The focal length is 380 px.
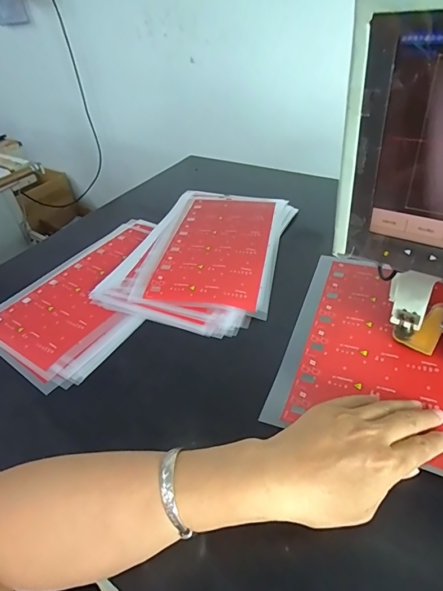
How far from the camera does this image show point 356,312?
450 millimetres

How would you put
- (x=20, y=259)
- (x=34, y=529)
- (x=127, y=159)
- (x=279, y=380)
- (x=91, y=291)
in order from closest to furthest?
(x=34, y=529) → (x=279, y=380) → (x=91, y=291) → (x=20, y=259) → (x=127, y=159)

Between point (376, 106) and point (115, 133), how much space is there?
4.731 feet

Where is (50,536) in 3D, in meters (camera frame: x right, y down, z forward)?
(-0.112, 0.157, 0.250)

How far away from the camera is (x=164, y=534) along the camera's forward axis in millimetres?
262

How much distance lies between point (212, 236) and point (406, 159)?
13.72 inches

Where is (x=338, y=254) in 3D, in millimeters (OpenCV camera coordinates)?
(95, -33, 309)

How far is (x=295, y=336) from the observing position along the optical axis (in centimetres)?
43.2

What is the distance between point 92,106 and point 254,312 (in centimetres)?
129.3

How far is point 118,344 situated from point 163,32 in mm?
1100

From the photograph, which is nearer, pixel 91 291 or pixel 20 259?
pixel 91 291

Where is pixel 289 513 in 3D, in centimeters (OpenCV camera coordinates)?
(4.6, 14.7, 26.0)

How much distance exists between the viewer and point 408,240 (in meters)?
0.274

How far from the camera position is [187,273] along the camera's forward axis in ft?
1.660

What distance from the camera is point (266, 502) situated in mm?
259

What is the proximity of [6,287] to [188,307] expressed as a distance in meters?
0.276

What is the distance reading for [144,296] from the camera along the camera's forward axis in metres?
0.483

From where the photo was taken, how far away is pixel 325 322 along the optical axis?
0.443m

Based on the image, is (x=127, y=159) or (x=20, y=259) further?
(x=127, y=159)

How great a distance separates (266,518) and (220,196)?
1.751ft

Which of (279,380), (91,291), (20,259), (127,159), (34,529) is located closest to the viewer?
(34,529)

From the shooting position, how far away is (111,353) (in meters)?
0.440
